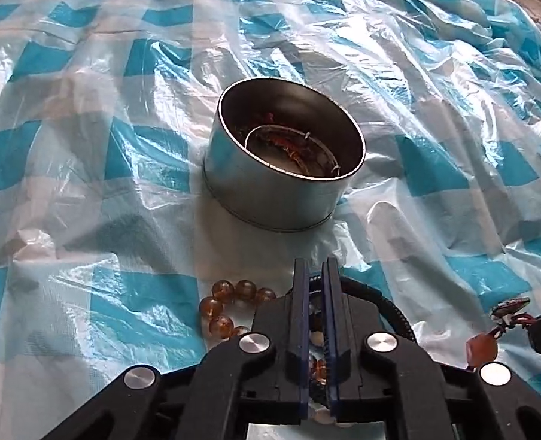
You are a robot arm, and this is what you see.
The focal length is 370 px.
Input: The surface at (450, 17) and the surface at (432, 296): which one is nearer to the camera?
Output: the surface at (432, 296)
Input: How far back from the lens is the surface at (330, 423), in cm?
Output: 14.9cm
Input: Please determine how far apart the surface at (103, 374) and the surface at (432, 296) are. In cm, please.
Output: 18.8cm
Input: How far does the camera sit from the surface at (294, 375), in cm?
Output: 7.7cm
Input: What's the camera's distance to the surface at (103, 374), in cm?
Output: 12.6cm
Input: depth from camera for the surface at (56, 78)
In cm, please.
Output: 23.5cm
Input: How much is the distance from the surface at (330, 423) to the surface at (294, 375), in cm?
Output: 9.6cm
